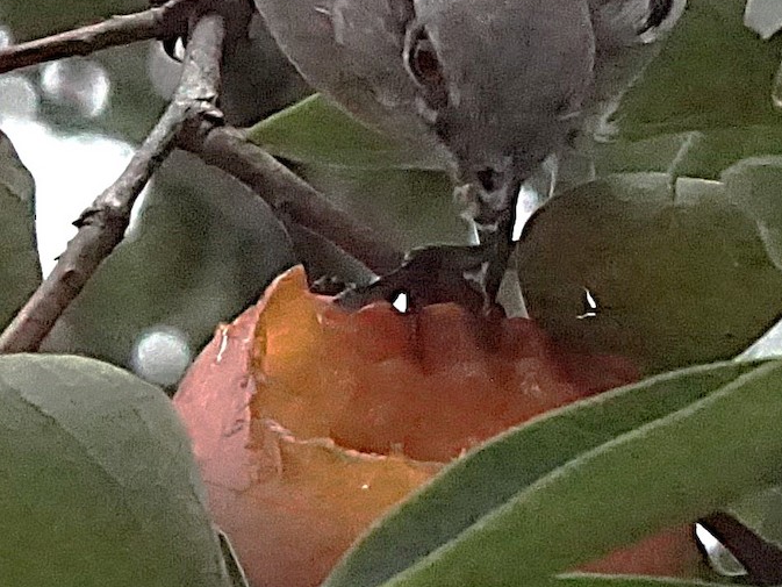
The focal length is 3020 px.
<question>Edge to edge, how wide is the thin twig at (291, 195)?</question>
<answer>0.6 centimeters</answer>
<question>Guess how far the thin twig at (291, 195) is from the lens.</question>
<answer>42.5 centimeters</answer>
